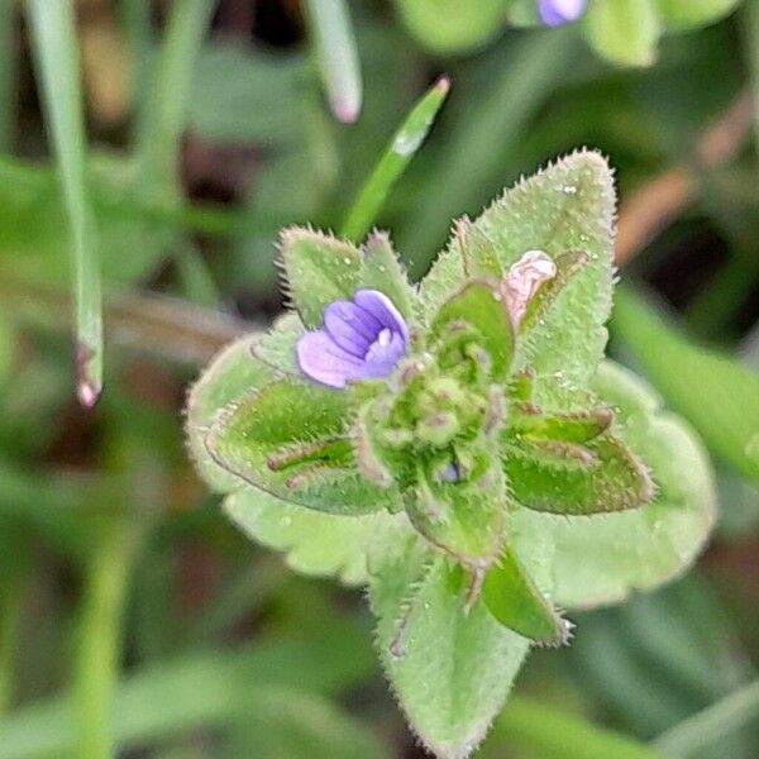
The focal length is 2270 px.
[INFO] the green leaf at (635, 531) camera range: 4 inches
